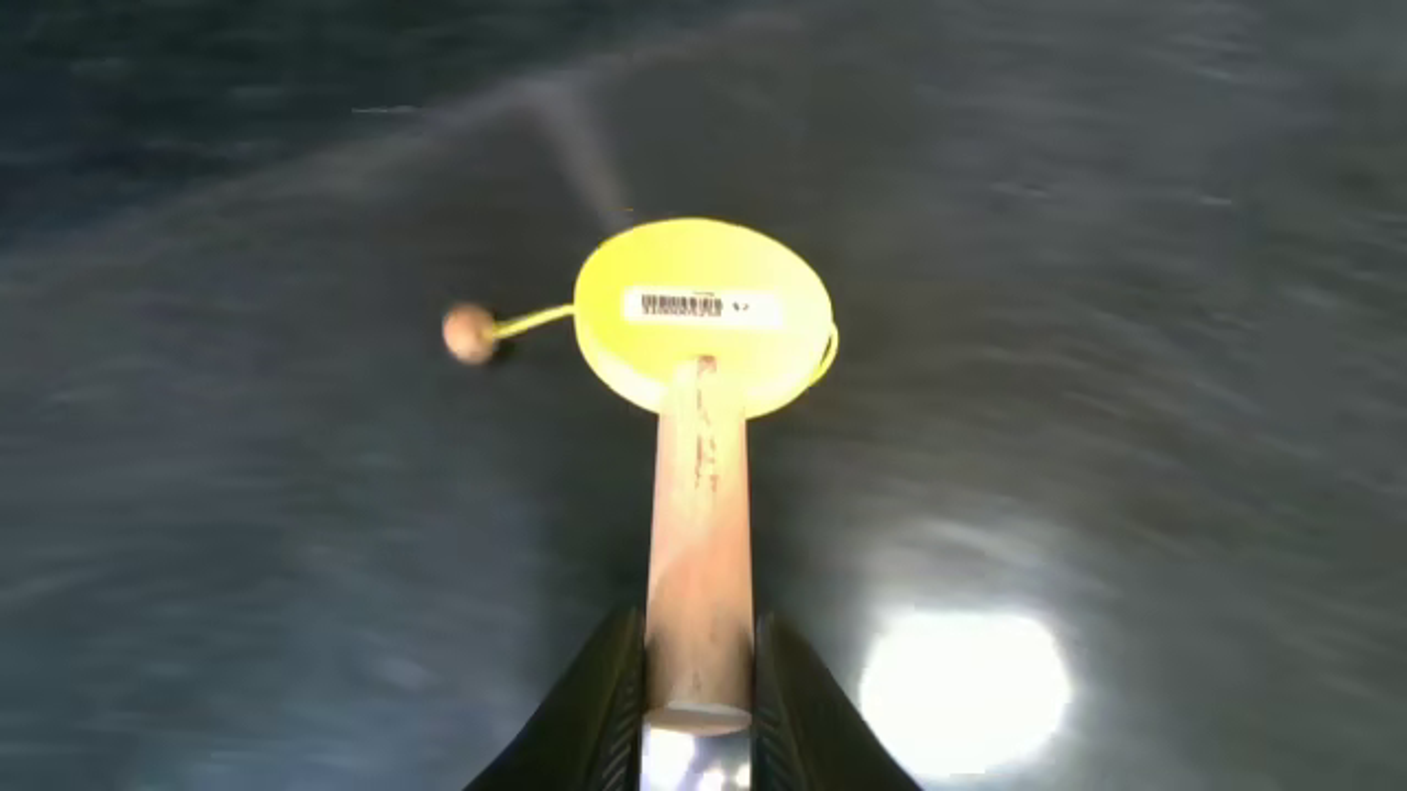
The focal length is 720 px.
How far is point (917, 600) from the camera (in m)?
0.151
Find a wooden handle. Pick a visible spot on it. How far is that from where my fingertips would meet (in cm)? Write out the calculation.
Where the fingertips would meet: at (701, 623), depth ≈ 9.9 cm
Wooden handle: at (700, 539), depth ≈ 10.7 cm
Ahead = object depth - fingertip depth = 10.7 - 9.9 = 0.8 cm
Right of the fingertips ≈ 0.0 cm
Down from the fingertips ≈ -1.0 cm
Distance = √(ahead² + right² + down²) = √(0.8² + 0.0² + (-1.0)²) = 1.3 cm
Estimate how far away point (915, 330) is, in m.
0.159
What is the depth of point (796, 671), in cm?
8.2
